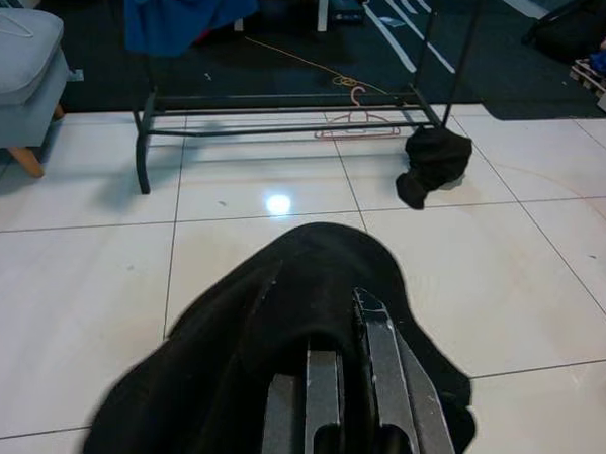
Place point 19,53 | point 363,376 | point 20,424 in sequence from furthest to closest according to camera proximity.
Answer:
point 19,53
point 20,424
point 363,376

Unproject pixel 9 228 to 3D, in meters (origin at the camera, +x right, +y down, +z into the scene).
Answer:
(-0.806, 0.003, 1.145)

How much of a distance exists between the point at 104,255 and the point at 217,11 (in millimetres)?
686

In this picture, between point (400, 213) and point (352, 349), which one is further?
point (400, 213)

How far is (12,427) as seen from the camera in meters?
0.795

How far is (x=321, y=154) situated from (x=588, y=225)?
2.831ft

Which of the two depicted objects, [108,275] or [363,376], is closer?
[363,376]

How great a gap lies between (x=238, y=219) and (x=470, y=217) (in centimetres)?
69.0

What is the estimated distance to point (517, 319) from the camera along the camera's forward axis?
980 mm

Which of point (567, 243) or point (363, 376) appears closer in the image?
point (363, 376)

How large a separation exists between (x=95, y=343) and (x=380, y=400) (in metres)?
0.994

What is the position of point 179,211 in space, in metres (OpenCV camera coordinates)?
(-0.358, -0.044, 1.207)

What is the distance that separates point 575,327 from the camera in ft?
3.162

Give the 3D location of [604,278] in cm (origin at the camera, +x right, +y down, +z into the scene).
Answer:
(80.4, 13.8, 106.6)

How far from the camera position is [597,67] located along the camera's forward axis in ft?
5.806

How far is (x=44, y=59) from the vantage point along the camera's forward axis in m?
1.144

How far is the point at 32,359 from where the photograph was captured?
88.6 cm

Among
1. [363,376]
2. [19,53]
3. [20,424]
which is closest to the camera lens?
[363,376]

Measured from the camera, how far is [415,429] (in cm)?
6.6

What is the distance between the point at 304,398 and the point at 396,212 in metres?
1.198

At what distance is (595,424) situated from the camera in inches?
32.19

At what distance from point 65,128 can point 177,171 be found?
1.637 ft

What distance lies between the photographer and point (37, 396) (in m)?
0.834
